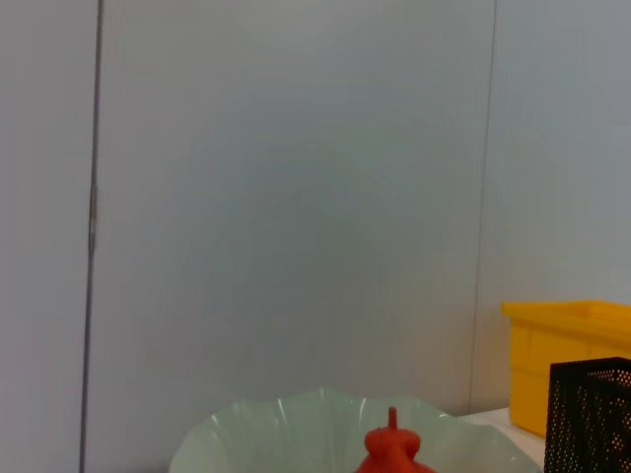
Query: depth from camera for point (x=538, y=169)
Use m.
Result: 0.669
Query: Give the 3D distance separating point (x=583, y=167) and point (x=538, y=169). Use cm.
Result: 7.6
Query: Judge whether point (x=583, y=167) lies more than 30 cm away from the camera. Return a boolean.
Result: true
